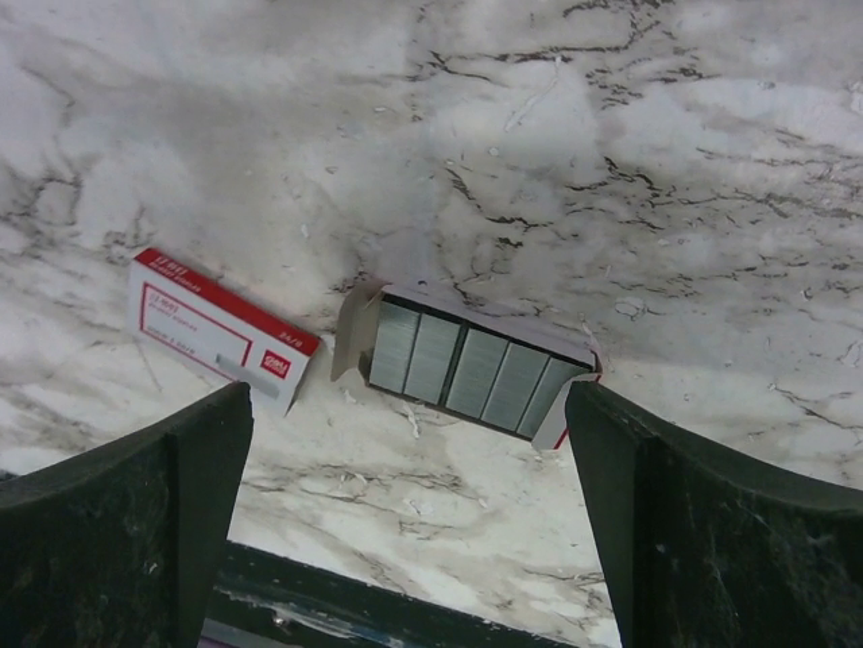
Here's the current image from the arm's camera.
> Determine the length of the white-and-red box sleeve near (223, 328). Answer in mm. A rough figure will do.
about 69 mm
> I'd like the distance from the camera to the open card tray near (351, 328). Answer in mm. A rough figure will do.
about 179 mm
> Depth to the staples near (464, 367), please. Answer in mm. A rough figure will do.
about 168 mm
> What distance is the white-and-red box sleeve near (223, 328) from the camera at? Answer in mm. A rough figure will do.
about 184 mm
